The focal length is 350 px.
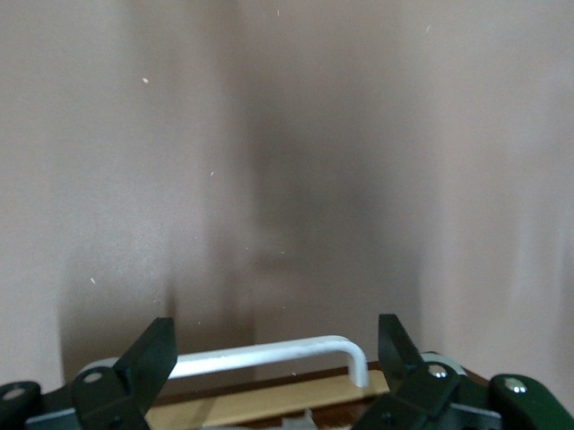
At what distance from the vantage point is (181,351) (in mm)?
143

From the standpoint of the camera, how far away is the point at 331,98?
36.9cm

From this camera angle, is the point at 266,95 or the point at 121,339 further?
the point at 266,95

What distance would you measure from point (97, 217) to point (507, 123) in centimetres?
46.8

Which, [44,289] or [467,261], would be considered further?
[467,261]

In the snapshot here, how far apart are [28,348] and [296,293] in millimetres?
248

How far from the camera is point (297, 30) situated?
36.0 cm

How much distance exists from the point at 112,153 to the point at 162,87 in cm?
7.9

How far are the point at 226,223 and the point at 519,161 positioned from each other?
36.3 cm

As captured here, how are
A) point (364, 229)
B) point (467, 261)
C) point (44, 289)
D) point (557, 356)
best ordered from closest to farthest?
point (44, 289) < point (364, 229) < point (467, 261) < point (557, 356)

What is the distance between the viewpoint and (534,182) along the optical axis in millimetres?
429

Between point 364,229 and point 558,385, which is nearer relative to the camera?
point 364,229

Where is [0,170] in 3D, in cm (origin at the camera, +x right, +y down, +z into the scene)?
(-25.3, -4.2, 30.1)

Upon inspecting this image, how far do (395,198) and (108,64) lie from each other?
1.045 ft

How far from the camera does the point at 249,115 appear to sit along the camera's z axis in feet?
1.154

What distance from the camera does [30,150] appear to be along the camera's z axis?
1.006ft

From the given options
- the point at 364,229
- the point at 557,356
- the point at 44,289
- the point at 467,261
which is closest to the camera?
the point at 44,289

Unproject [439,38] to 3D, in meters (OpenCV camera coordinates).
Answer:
(0.172, -0.209, 0.398)

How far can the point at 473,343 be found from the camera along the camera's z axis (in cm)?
41.1

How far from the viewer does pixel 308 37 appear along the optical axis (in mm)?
363

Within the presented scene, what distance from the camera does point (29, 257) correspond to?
0.306m

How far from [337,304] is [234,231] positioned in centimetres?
13.5

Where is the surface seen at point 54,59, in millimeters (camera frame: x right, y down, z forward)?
(-212, -144, 310)
